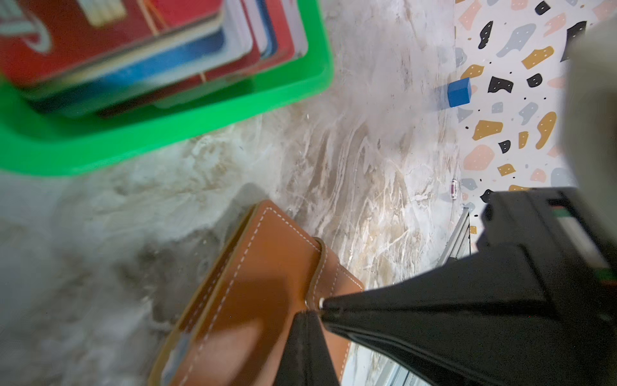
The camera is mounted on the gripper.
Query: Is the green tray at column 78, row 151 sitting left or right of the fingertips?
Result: left
